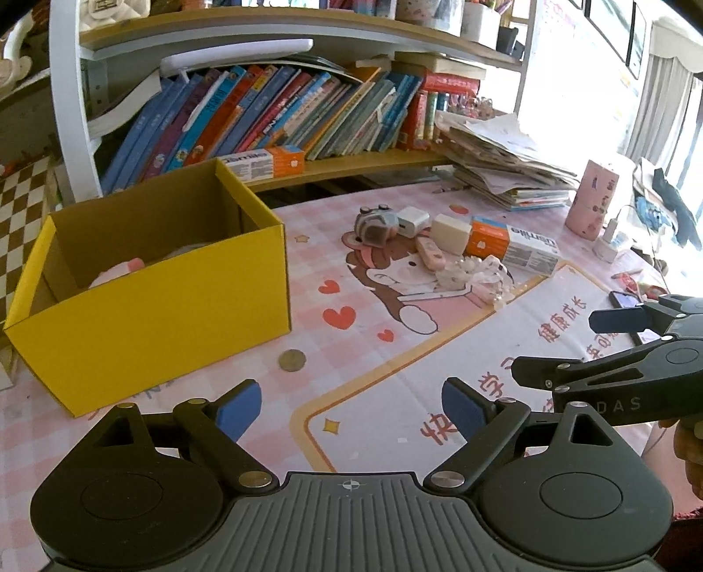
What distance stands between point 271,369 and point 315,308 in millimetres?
89

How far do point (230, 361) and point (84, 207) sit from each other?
26.8cm

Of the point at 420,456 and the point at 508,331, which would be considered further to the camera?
the point at 508,331

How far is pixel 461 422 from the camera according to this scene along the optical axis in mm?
116

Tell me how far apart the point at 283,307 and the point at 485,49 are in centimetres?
69.8

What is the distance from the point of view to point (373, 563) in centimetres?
3.9

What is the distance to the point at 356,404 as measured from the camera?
10.38 inches

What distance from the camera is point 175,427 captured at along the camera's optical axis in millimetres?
82

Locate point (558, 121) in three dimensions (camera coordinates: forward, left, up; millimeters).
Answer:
(788, -667, 589)

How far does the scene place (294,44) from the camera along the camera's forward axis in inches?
13.57

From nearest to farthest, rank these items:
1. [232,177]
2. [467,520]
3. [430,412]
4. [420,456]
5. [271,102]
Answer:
[467,520], [420,456], [430,412], [232,177], [271,102]

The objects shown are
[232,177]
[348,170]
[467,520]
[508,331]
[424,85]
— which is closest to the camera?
[467,520]

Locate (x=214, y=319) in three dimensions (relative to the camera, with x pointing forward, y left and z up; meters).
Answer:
(0.249, 0.112, -0.013)

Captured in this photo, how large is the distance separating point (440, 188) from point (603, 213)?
1.186 ft

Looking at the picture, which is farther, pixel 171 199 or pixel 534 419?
pixel 171 199

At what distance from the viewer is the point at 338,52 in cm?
58.5

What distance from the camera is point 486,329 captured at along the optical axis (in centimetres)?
34.1

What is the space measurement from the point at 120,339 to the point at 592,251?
750mm

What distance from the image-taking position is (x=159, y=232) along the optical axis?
36.5 centimetres

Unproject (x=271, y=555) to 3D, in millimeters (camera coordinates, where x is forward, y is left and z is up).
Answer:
(40, 13, -40)

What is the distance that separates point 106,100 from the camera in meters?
0.417

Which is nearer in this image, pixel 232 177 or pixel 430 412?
pixel 430 412

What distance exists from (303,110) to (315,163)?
10.5cm
